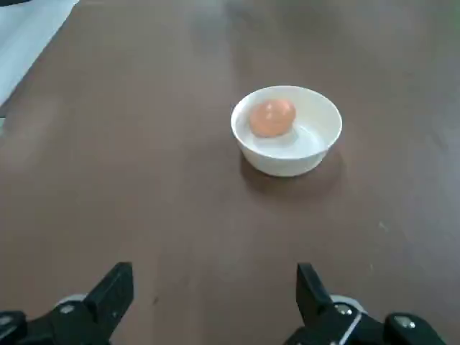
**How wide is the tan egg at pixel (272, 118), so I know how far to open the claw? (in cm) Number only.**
5.5

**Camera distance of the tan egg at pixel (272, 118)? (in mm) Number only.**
334

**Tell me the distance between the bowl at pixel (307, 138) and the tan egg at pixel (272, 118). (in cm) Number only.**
5.1

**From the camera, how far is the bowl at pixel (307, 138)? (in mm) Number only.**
343

